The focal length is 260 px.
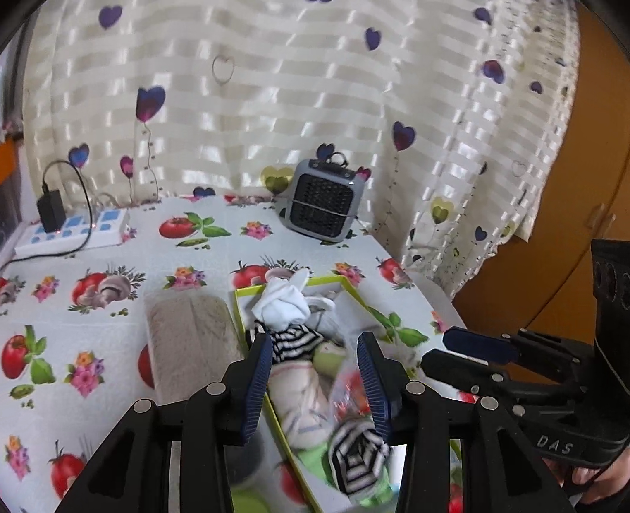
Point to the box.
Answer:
(356,292)

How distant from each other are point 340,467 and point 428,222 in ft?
1.97

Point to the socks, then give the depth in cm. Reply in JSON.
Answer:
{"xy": [301, 348], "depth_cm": 22.8}

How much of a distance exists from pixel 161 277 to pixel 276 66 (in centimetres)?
39.4

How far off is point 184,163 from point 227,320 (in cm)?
33.7

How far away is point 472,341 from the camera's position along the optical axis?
0.15m

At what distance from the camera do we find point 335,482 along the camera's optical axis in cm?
14.6

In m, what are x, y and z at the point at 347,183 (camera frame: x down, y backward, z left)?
(-0.115, -0.387, -0.051)

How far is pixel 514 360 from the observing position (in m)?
0.12

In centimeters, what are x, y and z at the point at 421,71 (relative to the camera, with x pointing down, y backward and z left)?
(-38.3, -38.5, -21.6)

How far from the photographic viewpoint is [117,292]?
0.26 meters

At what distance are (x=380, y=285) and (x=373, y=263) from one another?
57 millimetres

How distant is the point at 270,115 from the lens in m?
0.41

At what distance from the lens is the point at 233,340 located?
20.9 centimetres

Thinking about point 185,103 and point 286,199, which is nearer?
point 185,103

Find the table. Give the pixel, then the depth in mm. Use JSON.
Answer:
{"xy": [106, 331], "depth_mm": 211}

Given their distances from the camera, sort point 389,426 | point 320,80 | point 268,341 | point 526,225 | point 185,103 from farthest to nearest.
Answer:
1. point 526,225
2. point 320,80
3. point 185,103
4. point 268,341
5. point 389,426

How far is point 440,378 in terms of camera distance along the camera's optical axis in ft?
0.40

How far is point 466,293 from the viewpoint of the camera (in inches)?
35.25

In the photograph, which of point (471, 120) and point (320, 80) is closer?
point (320, 80)
